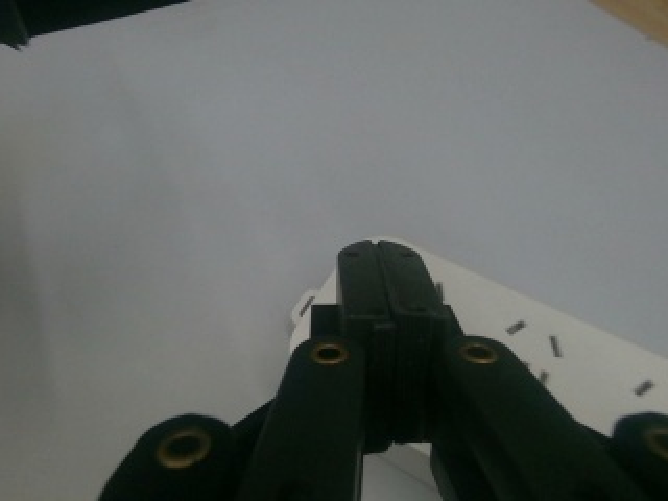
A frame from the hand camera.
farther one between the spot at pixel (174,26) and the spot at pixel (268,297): the spot at pixel (174,26)
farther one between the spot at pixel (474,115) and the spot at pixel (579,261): the spot at pixel (474,115)
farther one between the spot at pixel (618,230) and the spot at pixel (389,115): the spot at pixel (389,115)
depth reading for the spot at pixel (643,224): 22.5 centimetres
